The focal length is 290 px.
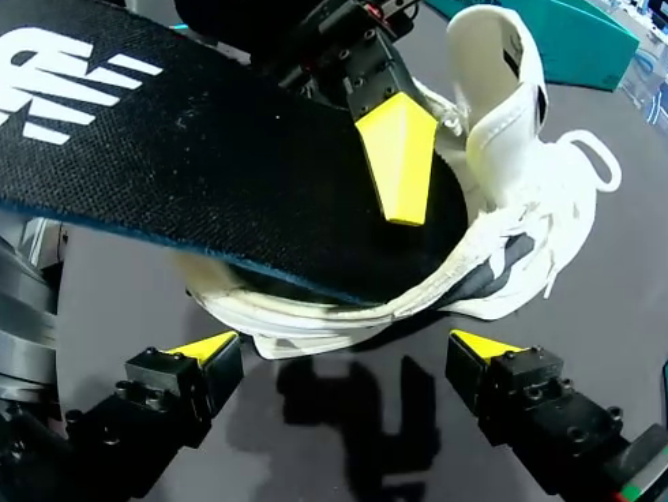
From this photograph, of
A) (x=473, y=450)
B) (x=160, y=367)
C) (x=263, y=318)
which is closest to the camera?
(x=160, y=367)

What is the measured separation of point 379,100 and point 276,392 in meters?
0.17

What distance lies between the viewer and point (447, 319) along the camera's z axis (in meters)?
0.18

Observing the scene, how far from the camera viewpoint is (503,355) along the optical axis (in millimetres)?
72

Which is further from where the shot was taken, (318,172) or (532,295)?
(532,295)

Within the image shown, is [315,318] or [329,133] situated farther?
[315,318]

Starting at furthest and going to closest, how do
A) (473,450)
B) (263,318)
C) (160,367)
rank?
(473,450) > (263,318) > (160,367)

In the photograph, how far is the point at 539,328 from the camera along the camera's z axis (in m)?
0.17

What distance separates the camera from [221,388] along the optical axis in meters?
0.09

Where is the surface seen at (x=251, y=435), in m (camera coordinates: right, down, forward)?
(-0.056, 0.124, 0.159)

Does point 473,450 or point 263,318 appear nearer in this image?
point 263,318

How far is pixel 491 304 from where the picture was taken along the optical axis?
16.2 centimetres

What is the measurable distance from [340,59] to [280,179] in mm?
73

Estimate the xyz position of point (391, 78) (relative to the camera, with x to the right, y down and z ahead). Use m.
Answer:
(0.019, -0.058, 0.084)

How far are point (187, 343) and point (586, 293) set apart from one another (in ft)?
1.06

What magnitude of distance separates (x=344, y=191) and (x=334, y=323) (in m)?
0.05

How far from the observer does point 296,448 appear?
0.508 feet

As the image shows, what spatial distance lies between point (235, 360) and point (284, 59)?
0.455ft

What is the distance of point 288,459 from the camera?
152mm

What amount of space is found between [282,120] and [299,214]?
0.03 meters

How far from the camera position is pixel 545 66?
0.26m

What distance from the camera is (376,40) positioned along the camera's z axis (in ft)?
0.29

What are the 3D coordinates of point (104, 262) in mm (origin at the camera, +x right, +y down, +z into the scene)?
(-230, 16, 222)
